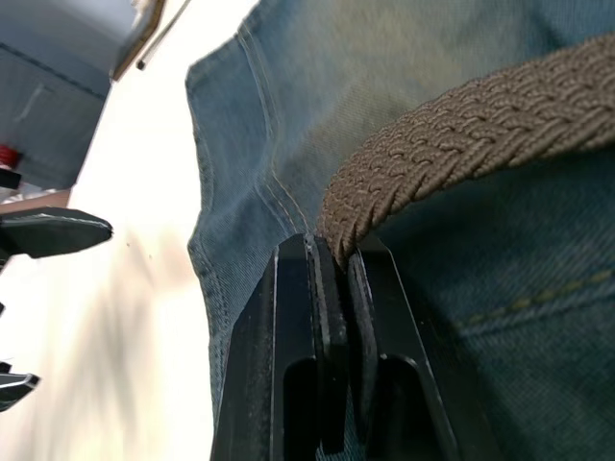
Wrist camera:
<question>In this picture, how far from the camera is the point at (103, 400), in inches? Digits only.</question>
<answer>9.4</answer>
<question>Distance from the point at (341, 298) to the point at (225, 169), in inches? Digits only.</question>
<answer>6.5</answer>
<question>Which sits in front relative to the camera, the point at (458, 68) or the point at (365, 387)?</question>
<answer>point at (365, 387)</answer>
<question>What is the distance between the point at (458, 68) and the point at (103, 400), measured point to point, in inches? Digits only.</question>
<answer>10.7</answer>
